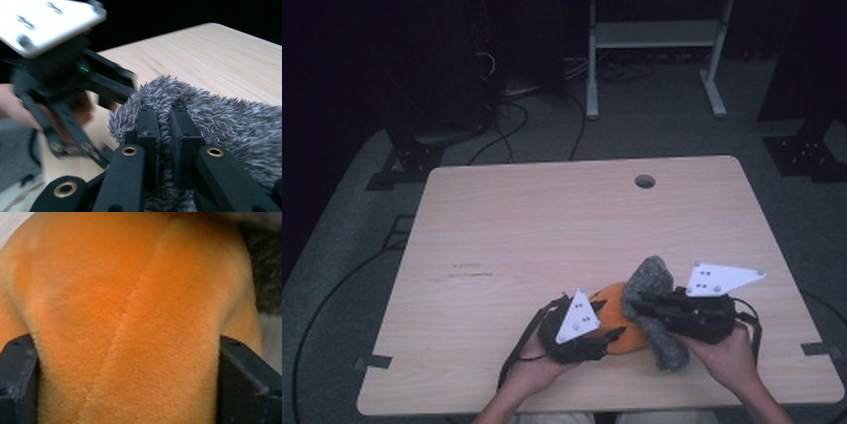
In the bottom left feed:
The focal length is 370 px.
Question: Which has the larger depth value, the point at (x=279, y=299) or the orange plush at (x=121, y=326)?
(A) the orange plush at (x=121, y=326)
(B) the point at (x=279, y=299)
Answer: (B)

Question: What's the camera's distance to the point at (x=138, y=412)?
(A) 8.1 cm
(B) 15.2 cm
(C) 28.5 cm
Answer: (A)

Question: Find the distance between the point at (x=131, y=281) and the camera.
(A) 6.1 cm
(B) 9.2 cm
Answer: (B)

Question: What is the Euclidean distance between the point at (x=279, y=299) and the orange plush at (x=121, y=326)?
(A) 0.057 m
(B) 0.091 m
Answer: (B)

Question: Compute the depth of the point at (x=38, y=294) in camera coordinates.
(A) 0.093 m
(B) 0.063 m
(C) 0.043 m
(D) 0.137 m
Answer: (A)

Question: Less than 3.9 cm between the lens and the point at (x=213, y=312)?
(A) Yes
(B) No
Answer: (B)

